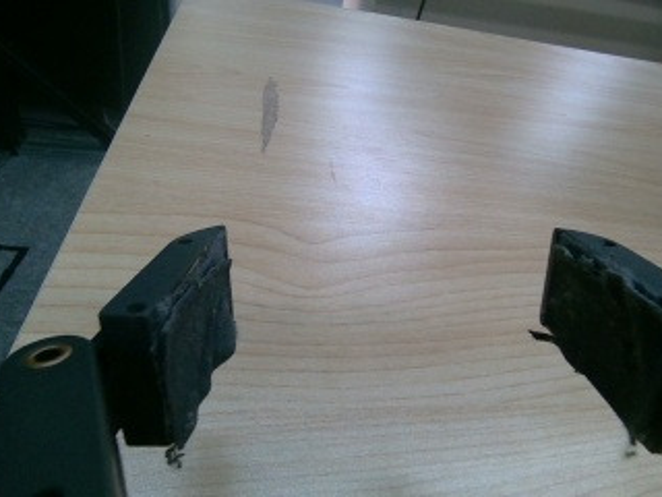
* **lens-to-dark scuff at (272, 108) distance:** 26.5 centimeters
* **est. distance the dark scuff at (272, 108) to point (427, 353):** 17.5 centimeters
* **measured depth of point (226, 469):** 11.7 centimeters
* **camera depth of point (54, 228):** 107.1 centimeters
